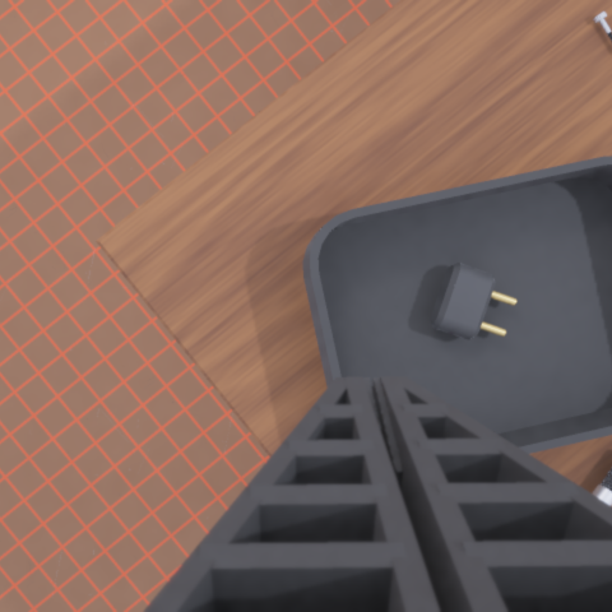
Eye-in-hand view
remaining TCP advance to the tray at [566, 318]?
About 9.8 inches.
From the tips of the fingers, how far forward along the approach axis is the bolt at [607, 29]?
Close to 13.1 inches.
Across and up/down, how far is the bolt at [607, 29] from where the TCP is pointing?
Shift 7.3 inches right and 1.0 inches up.
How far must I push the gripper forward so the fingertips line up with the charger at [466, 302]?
About 9.2 inches, forward only.
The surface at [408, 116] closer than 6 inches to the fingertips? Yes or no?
No.
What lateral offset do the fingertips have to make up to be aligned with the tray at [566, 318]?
From here, 6.3 inches right.
